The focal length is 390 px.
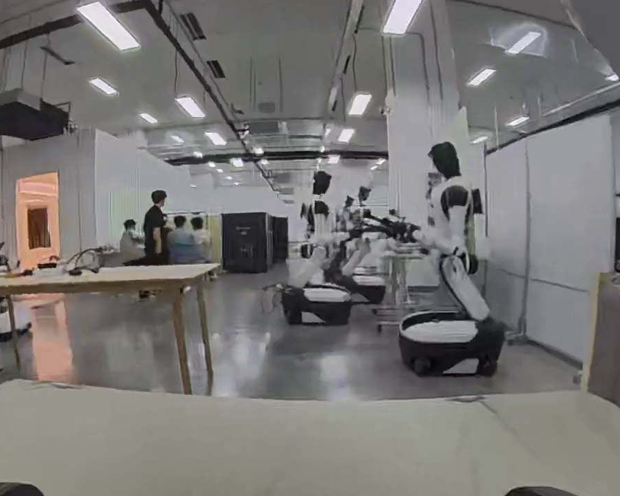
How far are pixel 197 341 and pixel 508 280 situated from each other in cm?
296.0

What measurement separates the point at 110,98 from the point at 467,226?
8.438 m

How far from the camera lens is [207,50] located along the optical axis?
24.806 ft

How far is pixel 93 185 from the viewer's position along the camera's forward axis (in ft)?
20.627

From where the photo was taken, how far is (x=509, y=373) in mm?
2359

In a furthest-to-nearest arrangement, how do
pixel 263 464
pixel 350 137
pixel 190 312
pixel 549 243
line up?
pixel 350 137
pixel 190 312
pixel 549 243
pixel 263 464

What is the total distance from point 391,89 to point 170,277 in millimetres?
5263

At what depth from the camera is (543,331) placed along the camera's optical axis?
2807 mm

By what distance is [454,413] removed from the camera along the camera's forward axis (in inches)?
37.76

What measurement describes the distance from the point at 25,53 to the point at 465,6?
824.9cm

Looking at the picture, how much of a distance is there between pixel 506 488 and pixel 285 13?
7.534 meters

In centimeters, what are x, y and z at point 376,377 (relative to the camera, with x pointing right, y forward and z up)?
(44.5, 244.5, -83.5)

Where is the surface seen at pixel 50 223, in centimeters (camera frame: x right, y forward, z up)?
(-496.0, 651.0, 62.2)

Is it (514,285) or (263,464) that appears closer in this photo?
(263,464)

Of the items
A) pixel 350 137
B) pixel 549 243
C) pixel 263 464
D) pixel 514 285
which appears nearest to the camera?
pixel 263 464

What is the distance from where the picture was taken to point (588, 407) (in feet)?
2.892

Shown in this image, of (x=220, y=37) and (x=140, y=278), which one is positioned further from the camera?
(x=220, y=37)

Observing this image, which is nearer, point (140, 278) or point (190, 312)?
point (140, 278)

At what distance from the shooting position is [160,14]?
3.912 meters

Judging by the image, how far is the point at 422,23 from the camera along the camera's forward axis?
5.653 m

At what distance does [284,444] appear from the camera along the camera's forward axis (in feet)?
2.658

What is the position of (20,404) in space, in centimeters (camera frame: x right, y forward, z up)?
(-87.8, 90.5, -45.1)

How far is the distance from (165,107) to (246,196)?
271.5cm
